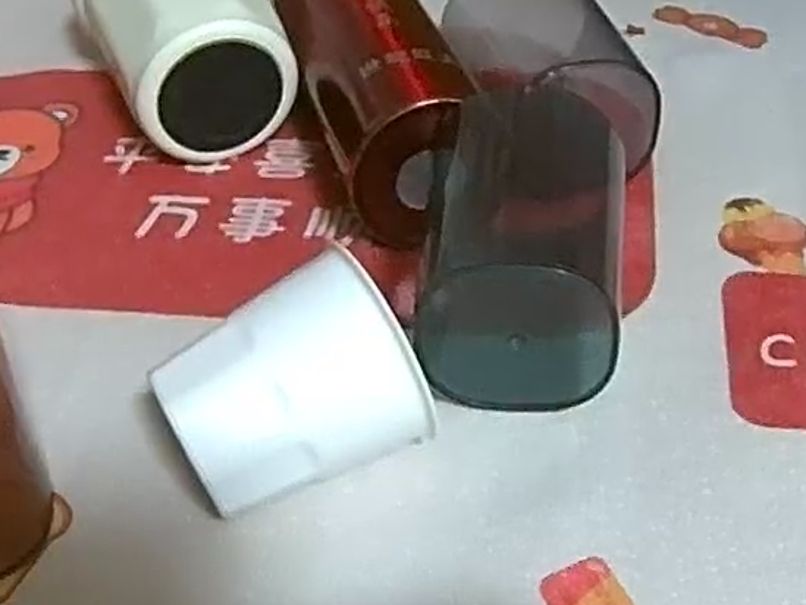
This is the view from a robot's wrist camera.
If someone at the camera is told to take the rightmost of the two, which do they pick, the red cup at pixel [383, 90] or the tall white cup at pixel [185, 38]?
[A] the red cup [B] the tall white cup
[A]
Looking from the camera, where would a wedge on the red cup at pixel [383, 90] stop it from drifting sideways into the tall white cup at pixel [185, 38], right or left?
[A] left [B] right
[A]
